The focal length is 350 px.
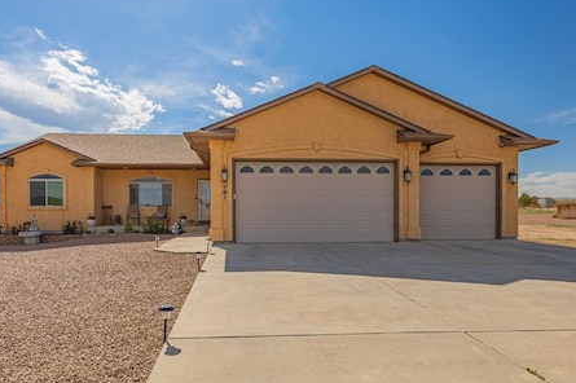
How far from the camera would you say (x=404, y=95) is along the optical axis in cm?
1384

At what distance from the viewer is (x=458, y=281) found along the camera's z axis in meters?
6.46

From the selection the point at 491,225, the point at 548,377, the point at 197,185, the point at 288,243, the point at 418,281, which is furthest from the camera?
the point at 197,185

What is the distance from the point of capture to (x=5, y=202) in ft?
47.8

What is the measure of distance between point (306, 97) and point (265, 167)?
252 centimetres

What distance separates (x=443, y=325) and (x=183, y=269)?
5.21 metres

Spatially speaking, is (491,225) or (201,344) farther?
(491,225)

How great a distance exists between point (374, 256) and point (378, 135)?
15.0ft

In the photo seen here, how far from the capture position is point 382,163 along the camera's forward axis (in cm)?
1202

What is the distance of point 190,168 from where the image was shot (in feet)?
53.9

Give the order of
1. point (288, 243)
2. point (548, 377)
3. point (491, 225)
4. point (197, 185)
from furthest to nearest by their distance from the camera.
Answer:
point (197, 185) → point (491, 225) → point (288, 243) → point (548, 377)

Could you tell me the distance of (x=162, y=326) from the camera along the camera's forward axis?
407cm

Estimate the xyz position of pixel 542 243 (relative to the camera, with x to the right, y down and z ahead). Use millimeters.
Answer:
(8699, 1837, 12618)

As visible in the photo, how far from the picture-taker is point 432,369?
10.2 ft

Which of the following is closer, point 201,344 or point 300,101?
point 201,344

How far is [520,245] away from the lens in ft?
38.5

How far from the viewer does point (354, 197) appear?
11.8 metres

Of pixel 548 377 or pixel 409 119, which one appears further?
pixel 409 119

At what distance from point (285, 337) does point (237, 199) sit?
7.75 m

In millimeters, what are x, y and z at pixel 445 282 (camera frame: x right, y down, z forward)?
(2775, 1629, 6345)

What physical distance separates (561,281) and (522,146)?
840 cm

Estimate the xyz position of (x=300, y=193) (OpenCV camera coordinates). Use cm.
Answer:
(39, 8, 1148)

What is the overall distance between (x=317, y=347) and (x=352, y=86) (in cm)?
1181
